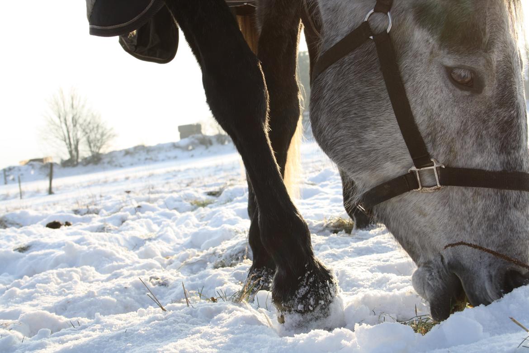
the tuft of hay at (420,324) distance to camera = 828 millimeters
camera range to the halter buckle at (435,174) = 829 millimeters
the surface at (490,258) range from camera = 783 millimeters
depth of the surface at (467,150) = 817 millimeters
